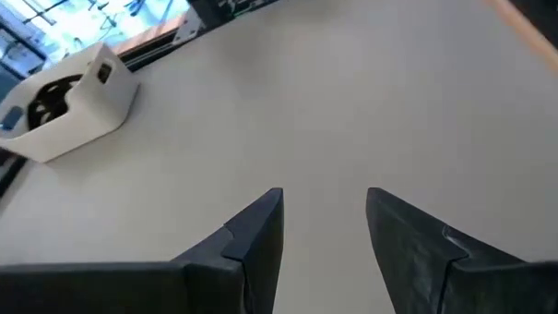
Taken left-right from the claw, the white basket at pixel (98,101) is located 29cm left.
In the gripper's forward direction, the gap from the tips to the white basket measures 31cm.
